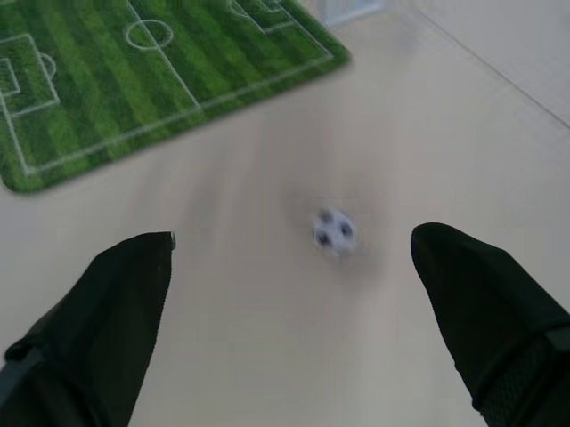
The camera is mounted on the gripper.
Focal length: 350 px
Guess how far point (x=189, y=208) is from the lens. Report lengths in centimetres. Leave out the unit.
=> 19.2
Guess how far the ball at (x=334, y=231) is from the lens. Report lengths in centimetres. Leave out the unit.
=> 18.9
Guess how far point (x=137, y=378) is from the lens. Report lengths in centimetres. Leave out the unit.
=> 7.5
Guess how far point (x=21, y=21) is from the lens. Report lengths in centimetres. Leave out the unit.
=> 25.9
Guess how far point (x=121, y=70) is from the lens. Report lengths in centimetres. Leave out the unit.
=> 24.0
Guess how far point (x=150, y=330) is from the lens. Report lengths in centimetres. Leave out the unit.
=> 8.2
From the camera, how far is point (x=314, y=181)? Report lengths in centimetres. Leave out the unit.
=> 20.7
